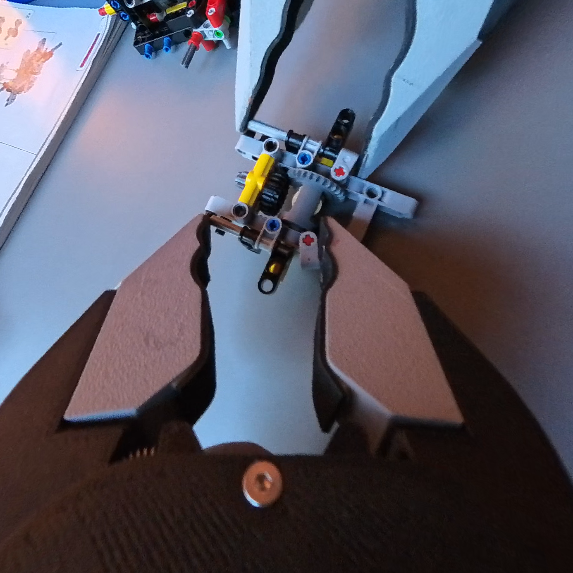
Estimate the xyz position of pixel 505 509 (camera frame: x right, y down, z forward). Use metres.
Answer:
(0.033, 0.033, 0.057)

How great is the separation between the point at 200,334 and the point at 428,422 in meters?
0.05

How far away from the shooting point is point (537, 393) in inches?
5.11

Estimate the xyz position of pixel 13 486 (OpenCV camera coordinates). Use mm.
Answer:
(-44, 31, 54)

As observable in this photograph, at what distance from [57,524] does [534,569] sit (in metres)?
0.06

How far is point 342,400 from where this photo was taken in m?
0.07

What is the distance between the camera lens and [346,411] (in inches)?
2.92

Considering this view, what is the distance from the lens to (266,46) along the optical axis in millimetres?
120

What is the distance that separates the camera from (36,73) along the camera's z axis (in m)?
0.24

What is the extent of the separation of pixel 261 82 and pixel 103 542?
144mm

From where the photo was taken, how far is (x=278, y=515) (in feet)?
0.17

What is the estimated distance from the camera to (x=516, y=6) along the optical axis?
15.6cm

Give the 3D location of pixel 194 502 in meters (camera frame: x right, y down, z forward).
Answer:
(-0.014, 0.030, 0.051)

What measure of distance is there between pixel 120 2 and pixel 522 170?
24.3cm

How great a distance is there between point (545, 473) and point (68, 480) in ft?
0.25

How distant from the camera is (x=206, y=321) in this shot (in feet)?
0.27

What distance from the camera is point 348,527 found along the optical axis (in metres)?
0.05
